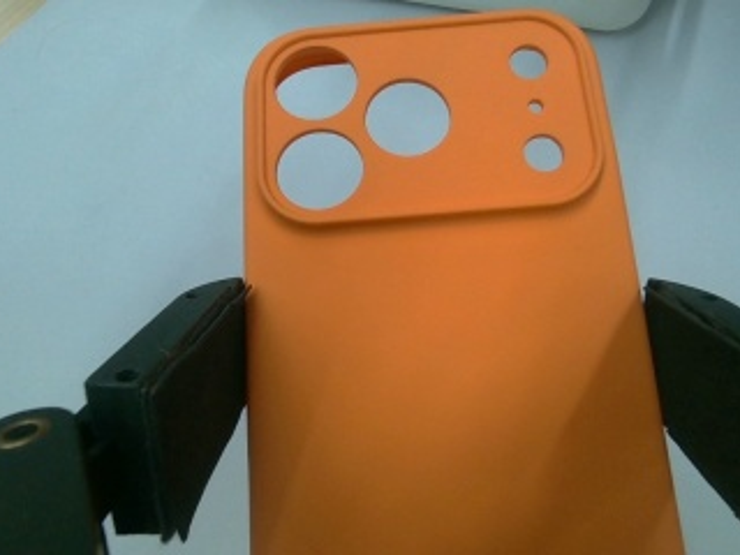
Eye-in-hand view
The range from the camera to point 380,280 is 9 centimeters.
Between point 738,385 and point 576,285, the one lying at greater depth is point 576,285.
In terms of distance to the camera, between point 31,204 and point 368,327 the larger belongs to point 31,204.
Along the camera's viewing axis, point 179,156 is 27 centimeters out.
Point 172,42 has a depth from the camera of 31 centimeters.
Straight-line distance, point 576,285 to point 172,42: 31 centimeters.
